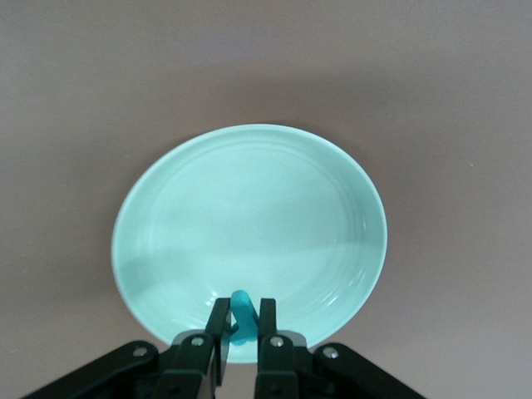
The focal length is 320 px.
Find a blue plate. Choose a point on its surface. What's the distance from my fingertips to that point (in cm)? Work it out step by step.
Where the fingertips would meet: at (247, 317), depth ≈ 16.4 cm
Blue plate: at (261, 209), depth ≈ 24.0 cm
Ahead = object depth - fingertip depth = 24.0 - 16.4 = 7.6 cm
Right of the fingertips ≈ 0.6 cm
Down from the fingertips ≈ -5.3 cm
Total distance = sqrt(ahead^2 + right^2 + down^2) = sqrt(7.6^2 + 0.6^2 + (-5.3)^2) = 9.3 cm
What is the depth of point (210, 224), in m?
0.239
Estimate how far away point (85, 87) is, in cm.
20.1
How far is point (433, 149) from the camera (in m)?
0.245
